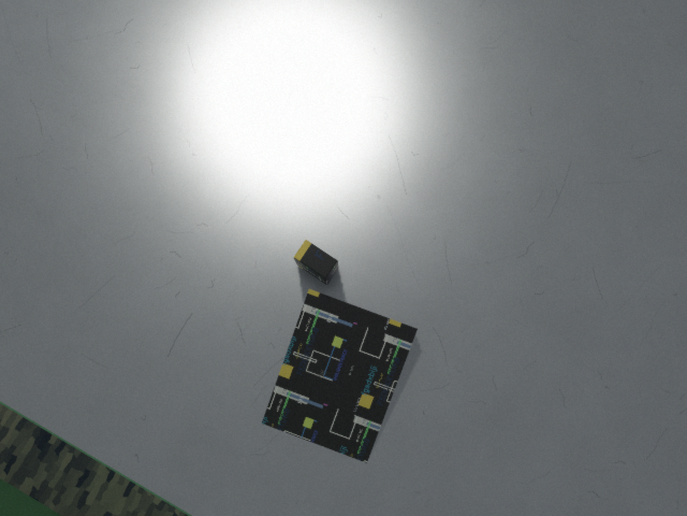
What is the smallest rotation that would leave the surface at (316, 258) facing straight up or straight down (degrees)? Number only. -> 0
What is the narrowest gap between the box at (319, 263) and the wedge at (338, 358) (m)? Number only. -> 0.010
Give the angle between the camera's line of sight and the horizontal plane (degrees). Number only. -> 83
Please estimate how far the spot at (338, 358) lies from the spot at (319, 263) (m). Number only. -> 0.084
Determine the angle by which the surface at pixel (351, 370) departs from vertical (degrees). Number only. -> 75
